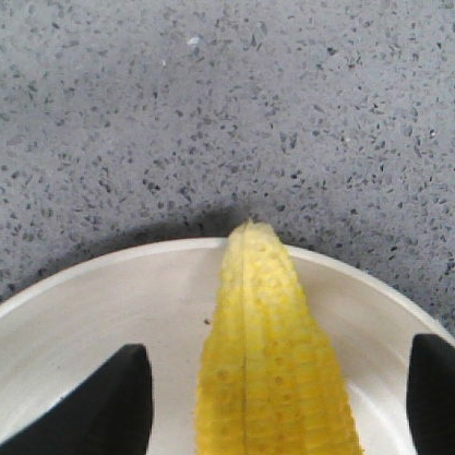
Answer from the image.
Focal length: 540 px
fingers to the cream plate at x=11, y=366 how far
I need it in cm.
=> 8.7 centimeters
